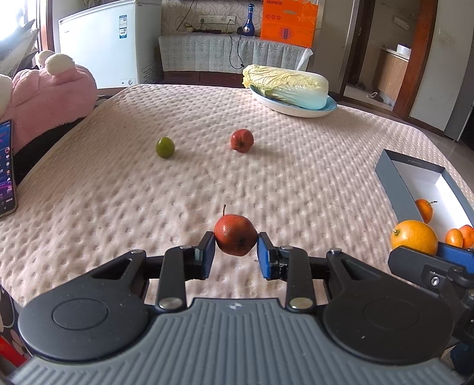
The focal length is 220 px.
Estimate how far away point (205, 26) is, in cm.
168.4
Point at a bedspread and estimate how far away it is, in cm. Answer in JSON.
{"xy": [178, 183], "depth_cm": 25.8}
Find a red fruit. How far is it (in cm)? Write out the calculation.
Position in the image: (235, 235)
Opposite edges: (223, 252), (244, 217)
Apparent size = sqrt((244 - 223)**2 + (252 - 217)**2) = 41 px
Physical size ~ 2.8 cm
Depth = focal length * physical size / apparent size = 220 * 2.8 / 41 = 15.0 cm
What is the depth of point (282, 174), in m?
0.288
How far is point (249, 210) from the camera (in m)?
0.238
